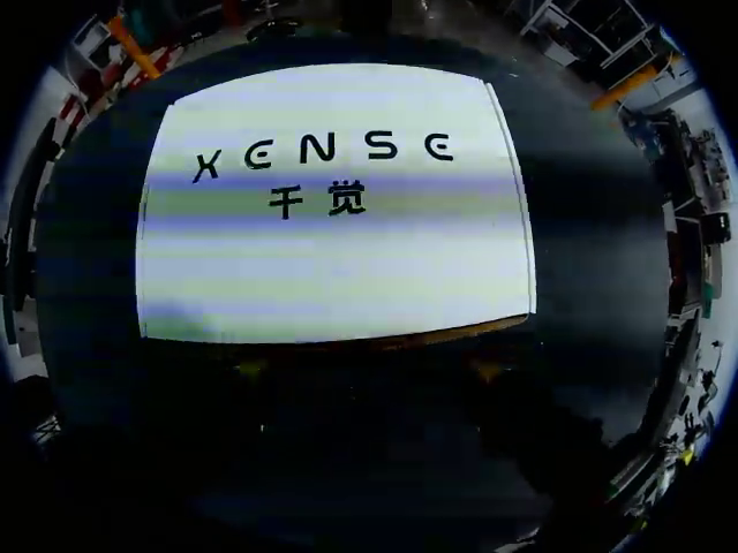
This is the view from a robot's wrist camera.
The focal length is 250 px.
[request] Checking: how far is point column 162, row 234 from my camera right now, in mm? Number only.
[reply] 77
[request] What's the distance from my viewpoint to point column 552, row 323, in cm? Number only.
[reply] 14.3
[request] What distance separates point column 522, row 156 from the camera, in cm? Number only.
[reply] 14.7
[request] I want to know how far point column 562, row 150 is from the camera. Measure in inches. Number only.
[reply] 6.1
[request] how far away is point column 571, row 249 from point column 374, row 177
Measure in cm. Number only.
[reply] 17.4
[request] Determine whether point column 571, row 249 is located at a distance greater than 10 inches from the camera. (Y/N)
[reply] N
